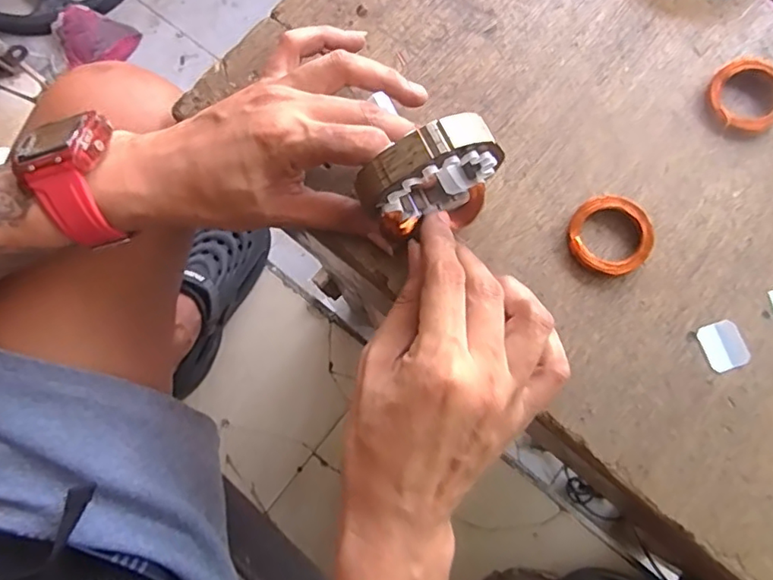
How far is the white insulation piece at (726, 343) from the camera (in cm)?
29.5
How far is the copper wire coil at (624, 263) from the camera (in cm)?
30.9
